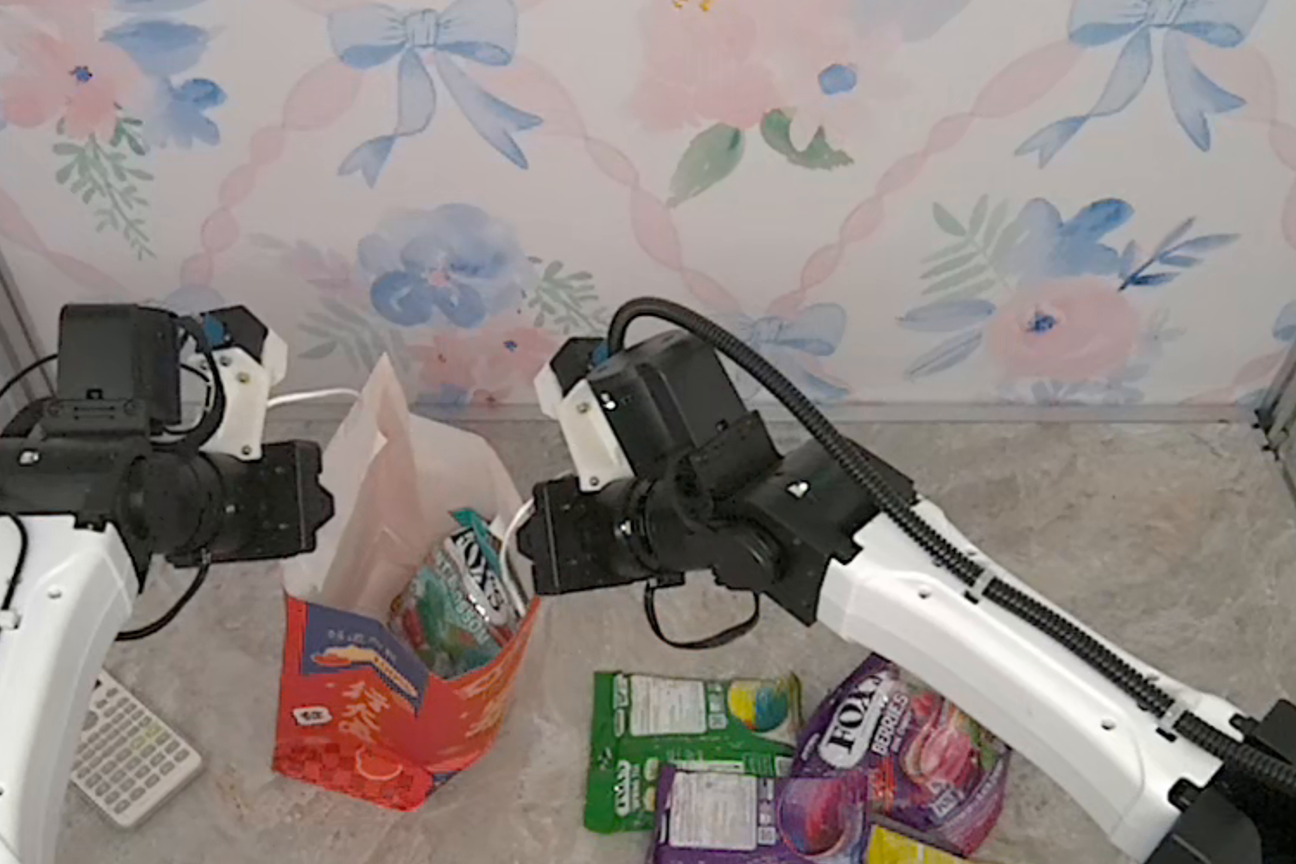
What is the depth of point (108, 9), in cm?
95.9
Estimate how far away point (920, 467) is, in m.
1.196
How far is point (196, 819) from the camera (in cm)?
96.4
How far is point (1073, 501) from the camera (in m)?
1.173
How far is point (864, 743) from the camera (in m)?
0.963
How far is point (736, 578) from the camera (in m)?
0.621
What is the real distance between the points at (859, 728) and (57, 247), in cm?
79.0
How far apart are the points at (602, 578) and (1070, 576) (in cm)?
55.0
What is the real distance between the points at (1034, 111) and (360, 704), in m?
0.701
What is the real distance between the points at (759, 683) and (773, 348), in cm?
35.7
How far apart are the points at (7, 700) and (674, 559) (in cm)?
33.7
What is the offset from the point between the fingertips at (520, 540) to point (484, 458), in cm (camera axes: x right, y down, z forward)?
-2.5, -5.4, 1.4
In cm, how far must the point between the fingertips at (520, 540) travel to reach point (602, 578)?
10.5
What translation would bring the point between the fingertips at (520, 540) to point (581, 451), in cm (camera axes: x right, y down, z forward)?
4.0, -5.1, -8.7
